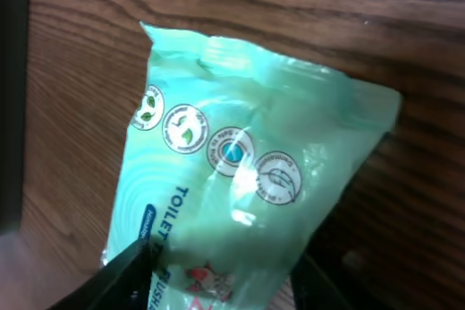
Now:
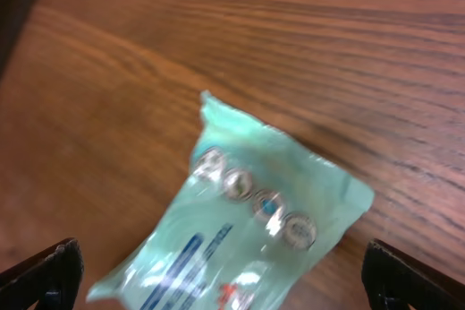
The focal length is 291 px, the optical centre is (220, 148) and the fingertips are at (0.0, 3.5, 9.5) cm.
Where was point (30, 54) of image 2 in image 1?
[42, 25]
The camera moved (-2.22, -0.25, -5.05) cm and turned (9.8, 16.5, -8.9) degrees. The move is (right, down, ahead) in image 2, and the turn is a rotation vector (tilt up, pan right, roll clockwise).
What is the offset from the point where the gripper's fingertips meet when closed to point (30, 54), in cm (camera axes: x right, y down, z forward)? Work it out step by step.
In image 1: (42, 25)
Lens distortion: small
Without the rotation = (42, 25) rotated by (-9.8, -16.5, 8.9) degrees = (-57, 21)
Shift in x = -57 - 30 = -87 px
Pixels from centre = -57 - 220 = -277 px
Depth = (focal length * move right - pixels from centre * move ahead) / shift = (291 * (-2.22) - (-277) * (-5.05)) / (-87) = (-646.02 - 1398.85) / (-87) = -2044.87 / (-87) = 23.5 cm
Right of the camera ≈ -15.5 cm
Down from the camera ≈ -7.7 cm
From the fingertips = (right, down, depth) - fingertips = (-15.5, -7.7, 23.5) - (0.0, 3.5, 9.5) = (-15.5, -11.2, 14.0) cm
Between the fingers? no
